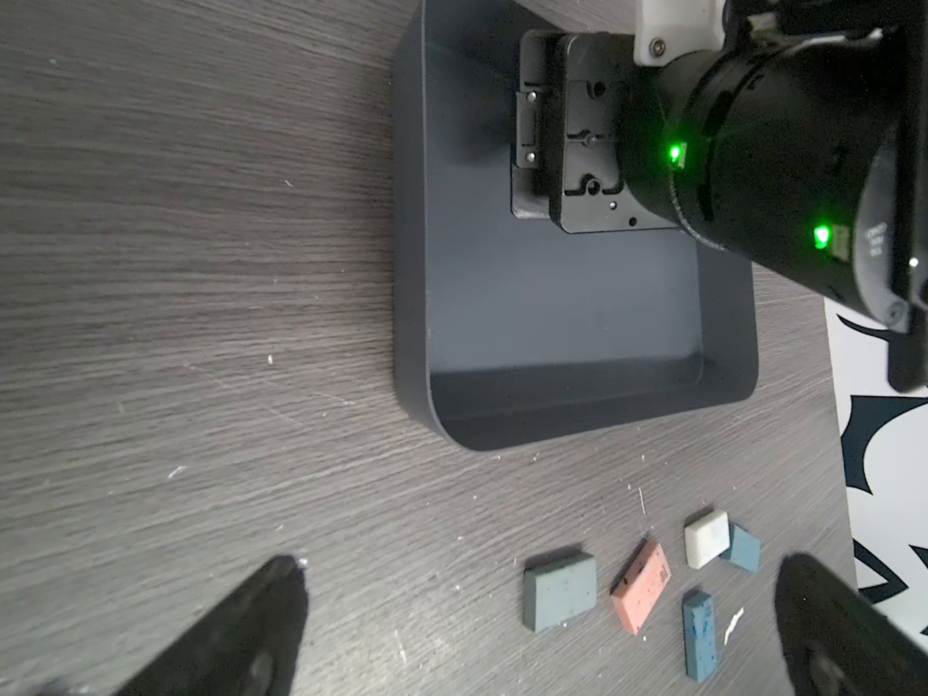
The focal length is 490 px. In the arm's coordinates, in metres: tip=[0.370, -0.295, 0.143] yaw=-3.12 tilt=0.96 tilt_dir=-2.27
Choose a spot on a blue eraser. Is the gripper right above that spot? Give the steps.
Blue eraser: at (702, 659)
Where the gripper would land: (303, 501)
Error right in the picture ≈ 0.267 m
Error up in the picture ≈ -0.125 m
Picture right, in the arm's axes = (cos(yaw), sin(yaw)) = (cos(-3.12), sin(-3.12)) = (-1.000, -0.022)
Picture up, in the arm's axes = (-sin(yaw), cos(yaw)) = (0.022, -1.000)
Move = error right × picture right + error up × picture up = 0.267 × (-1.000, -0.022) + (-0.125) × (0.022, -1.000) = (-0.270, 0.119) m
Target = tip + move = (0.370, -0.295) + (-0.270, 0.119) = (0.100, -0.176) m
Distance to move = √((-0.270)² + 0.119²) = 0.295 m
Lined up (within 0.02 m)? 0.295 ≥ 0.02, so no
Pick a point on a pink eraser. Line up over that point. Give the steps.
Pink eraser: at (648, 573)
Where the gripper would land: (303, 501)
Error right in the picture ≈ 0.206 m
Error up in the picture ≈ -0.061 m
Picture right, in the arm's axes = (cos(yaw), sin(yaw)) = (cos(-3.12), sin(-3.12)) = (-1.000, -0.022)
Picture up, in the arm's axes = (-sin(yaw), cos(yaw)) = (0.022, -1.000)
Move = error right × picture right + error up × picture up = 0.206 × (-1.000, -0.022) + (-0.061) × (0.022, -1.000) = (-0.207, 0.056) m
Target = tip + move = (0.370, -0.295) + (-0.207, 0.056) = (0.163, -0.239) m
Distance to move = √((-0.207)² + 0.056²) = 0.214 m
Lined up before moving (within 0.02 m)? 0.214 ≥ 0.02, so no
